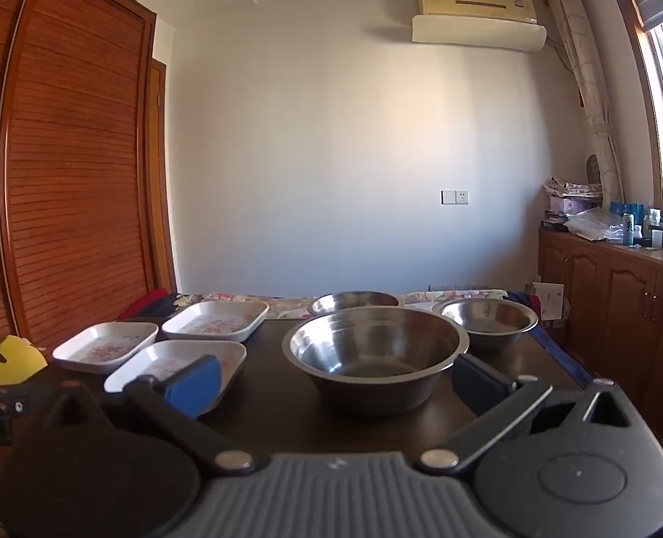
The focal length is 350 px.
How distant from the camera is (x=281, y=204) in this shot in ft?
7.081

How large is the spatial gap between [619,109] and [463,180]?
1103 millimetres

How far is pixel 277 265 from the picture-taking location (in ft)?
7.325

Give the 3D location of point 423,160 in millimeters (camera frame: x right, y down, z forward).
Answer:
(550, -657, 1989)

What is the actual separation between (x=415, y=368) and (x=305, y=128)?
197.6 centimetres

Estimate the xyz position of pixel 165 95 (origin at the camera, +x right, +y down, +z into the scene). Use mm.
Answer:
(-1220, -1274, 2124)

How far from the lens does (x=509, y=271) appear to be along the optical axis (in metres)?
2.023

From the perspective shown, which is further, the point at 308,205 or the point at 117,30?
the point at 308,205

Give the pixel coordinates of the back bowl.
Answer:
[354, 302]

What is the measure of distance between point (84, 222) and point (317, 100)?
157.9 cm

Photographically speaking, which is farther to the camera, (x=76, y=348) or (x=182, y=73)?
(x=182, y=73)

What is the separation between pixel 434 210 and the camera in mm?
2034

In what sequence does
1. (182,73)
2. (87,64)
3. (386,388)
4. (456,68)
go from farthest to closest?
(182,73)
(456,68)
(87,64)
(386,388)

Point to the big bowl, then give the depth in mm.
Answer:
(376, 354), 379 mm

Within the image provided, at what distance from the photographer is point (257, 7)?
75.88 inches

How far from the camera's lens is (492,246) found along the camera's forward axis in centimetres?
201.6

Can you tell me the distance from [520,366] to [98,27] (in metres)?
1.499

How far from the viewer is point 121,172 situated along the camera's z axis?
1.098 metres

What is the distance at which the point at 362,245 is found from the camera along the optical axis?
2.136 metres
